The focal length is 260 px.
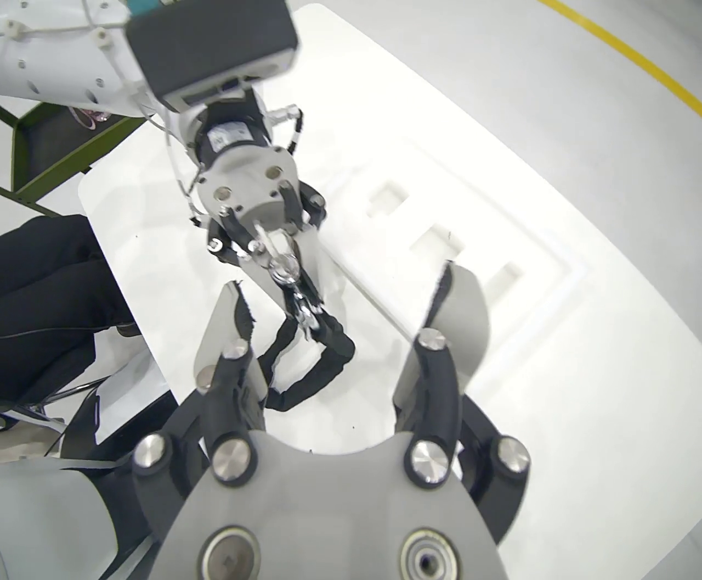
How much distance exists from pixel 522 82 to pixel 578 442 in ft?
4.697

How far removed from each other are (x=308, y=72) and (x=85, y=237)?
59.0 cm

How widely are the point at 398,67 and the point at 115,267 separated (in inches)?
22.35

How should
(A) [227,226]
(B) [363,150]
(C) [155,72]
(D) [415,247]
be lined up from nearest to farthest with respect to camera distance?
(C) [155,72]
(A) [227,226]
(D) [415,247]
(B) [363,150]

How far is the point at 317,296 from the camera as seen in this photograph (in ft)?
0.557

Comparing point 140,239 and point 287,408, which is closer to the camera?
point 287,408

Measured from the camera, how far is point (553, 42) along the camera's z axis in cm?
110.3

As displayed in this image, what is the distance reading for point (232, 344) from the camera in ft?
0.294

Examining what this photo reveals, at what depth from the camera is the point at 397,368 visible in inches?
13.04

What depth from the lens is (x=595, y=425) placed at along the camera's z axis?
28.2 centimetres

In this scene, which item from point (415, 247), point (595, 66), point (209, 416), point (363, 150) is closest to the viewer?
point (209, 416)

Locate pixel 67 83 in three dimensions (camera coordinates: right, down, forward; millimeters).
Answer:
(-227, -164, 193)

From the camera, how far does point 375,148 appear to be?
378 millimetres

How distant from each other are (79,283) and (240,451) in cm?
67.8

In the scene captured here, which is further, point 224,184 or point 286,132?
point 286,132

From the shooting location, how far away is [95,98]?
0.206 m

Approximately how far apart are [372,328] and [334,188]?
0.196 meters

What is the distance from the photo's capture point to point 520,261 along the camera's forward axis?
304mm

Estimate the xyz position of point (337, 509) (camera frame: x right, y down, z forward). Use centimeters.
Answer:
(-0.1, 4.5, 5.0)

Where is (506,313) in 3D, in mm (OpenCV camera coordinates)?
(191, 38, 294)

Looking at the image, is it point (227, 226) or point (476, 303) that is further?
point (227, 226)

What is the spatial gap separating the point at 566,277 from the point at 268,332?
0.377 m

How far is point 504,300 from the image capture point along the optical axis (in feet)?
0.984
